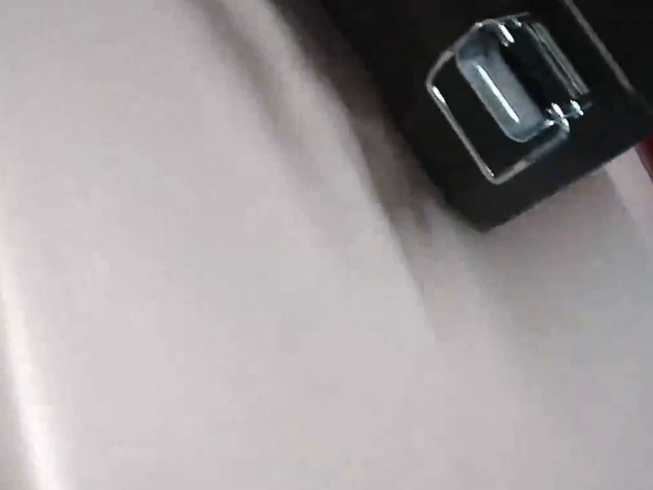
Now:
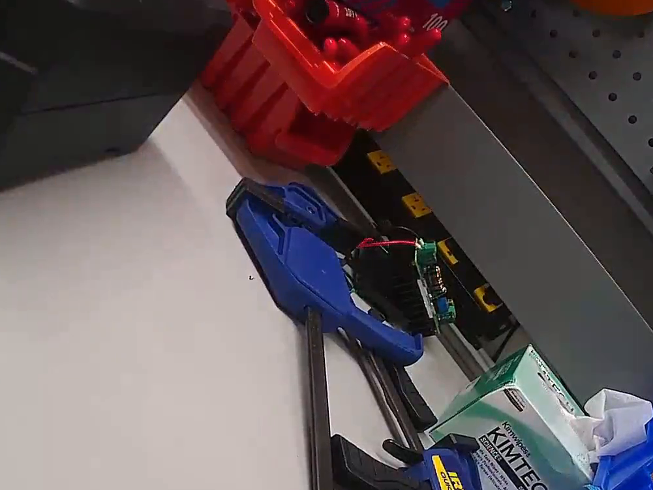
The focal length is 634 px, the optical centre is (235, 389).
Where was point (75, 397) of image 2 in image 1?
out of view
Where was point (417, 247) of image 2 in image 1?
out of view
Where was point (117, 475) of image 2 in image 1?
out of view
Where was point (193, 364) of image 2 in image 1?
out of view
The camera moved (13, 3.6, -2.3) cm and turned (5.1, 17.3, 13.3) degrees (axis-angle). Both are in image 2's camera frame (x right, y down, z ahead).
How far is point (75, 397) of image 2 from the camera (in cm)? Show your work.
Same point in image 1: out of view, so can't triangulate
Depth by eye ≈ 26.3 cm
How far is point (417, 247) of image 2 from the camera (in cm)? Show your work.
Same point in image 1: out of view, so can't triangulate
Depth by eye ≈ 51.9 cm
